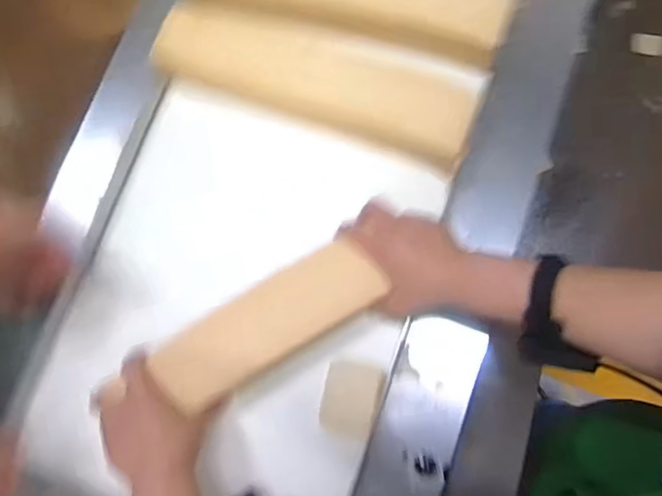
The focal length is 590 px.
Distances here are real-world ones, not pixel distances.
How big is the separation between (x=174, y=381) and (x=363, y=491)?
0.220 metres

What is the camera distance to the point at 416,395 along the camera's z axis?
2.010ft

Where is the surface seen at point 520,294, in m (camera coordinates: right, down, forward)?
(0.163, 0.040, 0.501)

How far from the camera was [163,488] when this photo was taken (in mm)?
511

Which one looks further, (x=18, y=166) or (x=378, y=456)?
(x=18, y=166)

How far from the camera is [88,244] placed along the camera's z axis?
0.699 meters

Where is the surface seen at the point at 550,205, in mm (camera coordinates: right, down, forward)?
(573, -111, 1516)

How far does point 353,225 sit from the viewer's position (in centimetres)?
61.5

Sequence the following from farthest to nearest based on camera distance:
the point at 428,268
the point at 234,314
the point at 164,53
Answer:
the point at 164,53 → the point at 234,314 → the point at 428,268

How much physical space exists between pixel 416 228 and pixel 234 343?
224 millimetres

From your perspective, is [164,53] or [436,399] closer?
[436,399]

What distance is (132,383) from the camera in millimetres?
576

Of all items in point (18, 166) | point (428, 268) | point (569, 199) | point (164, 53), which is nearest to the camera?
point (428, 268)

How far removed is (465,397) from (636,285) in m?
0.225

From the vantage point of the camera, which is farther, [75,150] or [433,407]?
[75,150]

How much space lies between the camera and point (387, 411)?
611 mm

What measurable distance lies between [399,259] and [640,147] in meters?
1.670

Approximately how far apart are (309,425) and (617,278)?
34.0 centimetres

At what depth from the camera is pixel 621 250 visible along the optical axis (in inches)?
79.78

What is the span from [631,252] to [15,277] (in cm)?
197.1

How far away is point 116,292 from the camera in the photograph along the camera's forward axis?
2.352ft

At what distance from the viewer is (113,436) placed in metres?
0.563

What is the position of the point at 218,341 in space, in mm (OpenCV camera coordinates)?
(-116, 96, 619)
